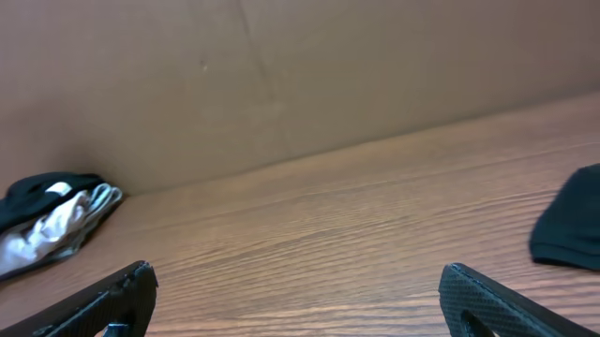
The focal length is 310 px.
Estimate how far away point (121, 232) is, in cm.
58.6
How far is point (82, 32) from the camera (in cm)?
54.3
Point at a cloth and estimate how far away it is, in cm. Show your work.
Pixel: (36, 244)
Edge pixels: (49, 212), (72, 254)
Span in the image = √((72 - 49)² + (254 - 212)²) = 48 px
Physical span ≈ 8.6 cm
Depth = focal length × physical span / span in the image = 310 × 8.6 / 48 = 55.5 cm
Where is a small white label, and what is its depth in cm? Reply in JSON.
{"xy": [61, 187], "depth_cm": 59.5}
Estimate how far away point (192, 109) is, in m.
0.609
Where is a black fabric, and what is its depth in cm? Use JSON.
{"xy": [565, 235], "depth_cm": 28.4}
